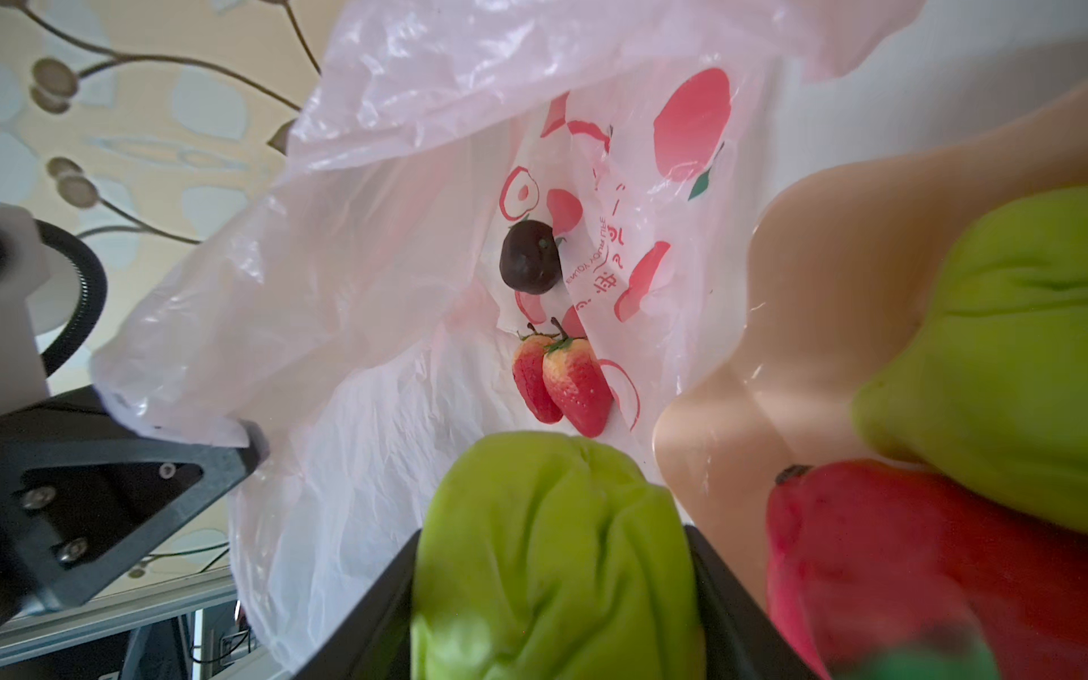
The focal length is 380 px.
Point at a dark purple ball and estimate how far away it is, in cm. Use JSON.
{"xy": [531, 256], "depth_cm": 33.5}
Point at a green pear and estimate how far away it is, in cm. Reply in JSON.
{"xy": [553, 587], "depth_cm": 6.8}
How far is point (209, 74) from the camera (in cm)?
38.6
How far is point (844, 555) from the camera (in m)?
0.089
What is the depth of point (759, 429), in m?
0.155
